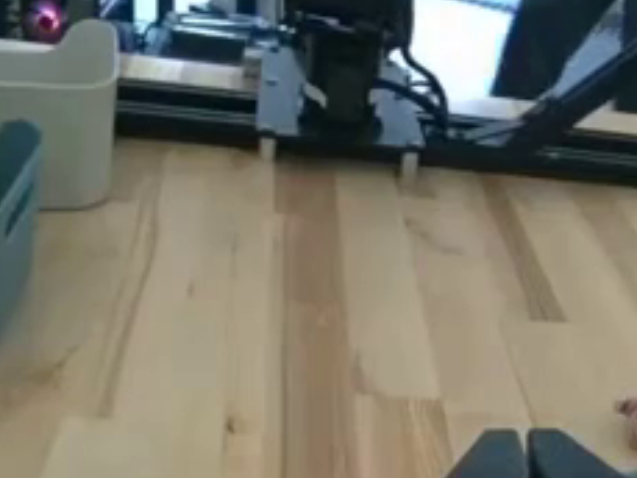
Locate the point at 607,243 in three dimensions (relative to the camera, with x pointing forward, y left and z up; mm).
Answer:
(631, -209, -3)

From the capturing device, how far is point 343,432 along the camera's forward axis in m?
0.424

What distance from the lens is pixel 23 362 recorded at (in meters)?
0.451

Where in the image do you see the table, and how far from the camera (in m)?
(468, 298), 0.544 m

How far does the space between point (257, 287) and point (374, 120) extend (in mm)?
224

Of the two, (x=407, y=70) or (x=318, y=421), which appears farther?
(x=407, y=70)

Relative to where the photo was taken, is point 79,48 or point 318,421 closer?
point 318,421

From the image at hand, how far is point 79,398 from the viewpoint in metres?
0.431

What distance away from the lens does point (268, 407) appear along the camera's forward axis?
17.21 inches

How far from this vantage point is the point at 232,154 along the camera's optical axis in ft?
2.298

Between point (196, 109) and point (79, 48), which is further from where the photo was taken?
point (196, 109)

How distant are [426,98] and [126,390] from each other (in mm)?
386

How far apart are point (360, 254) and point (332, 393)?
0.148 meters

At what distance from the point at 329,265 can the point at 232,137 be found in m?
0.186

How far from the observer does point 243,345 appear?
48.1 centimetres

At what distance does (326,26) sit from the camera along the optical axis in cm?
67.5

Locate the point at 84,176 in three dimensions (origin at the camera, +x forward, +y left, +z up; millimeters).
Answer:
(572, 138, 36)

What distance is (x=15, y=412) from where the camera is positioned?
16.51 inches
